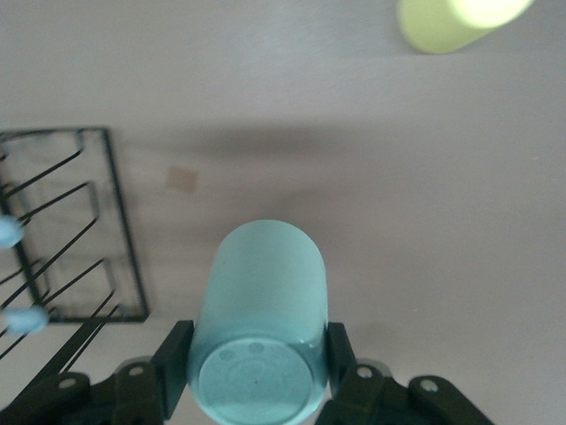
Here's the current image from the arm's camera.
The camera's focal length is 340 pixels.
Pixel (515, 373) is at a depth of 42.8 cm.
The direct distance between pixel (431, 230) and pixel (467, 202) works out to 4.6 cm.
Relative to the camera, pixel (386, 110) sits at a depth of 32.2 cm.
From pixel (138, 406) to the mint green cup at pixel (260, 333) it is 4.5 cm.
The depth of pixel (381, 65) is 30.9 cm.
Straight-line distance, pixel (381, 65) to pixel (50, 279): 43.1 cm.
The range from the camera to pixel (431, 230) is 36.4 cm.
